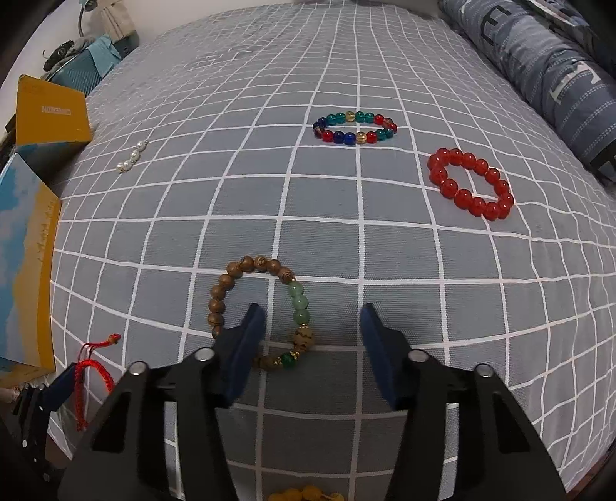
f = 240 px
Measured in 3D, the distance from the surface at (317, 226) to the surface at (174, 351) is twelve centimetres.
Seen from the camera, the surface at (280, 175) lies at a depth of sixteen centimetres.
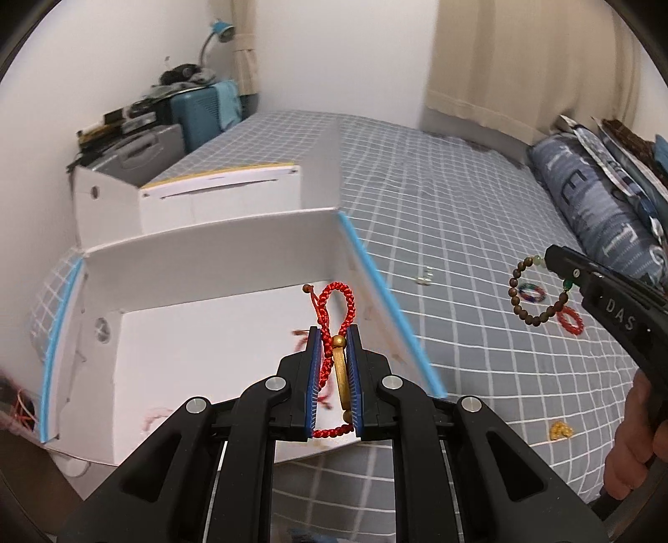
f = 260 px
Measured in 3D, the distance from the surface at (442, 80) to the surface at (410, 74) is seventeen centimetres.
Seen from the camera, the surface at (410, 167) lies at a depth of seventy-nine centimetres.
